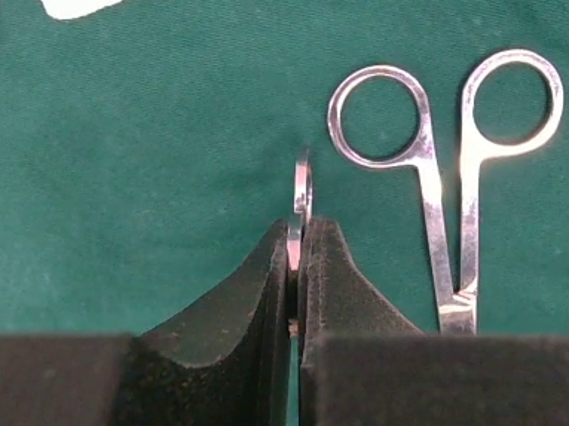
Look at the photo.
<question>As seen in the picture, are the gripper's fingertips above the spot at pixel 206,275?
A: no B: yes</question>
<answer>B</answer>
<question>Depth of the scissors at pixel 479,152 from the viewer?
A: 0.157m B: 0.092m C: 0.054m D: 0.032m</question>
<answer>A</answer>
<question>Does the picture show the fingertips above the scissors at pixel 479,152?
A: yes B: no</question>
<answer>B</answer>
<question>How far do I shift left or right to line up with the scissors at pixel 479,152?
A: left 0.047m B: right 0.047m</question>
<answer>B</answer>
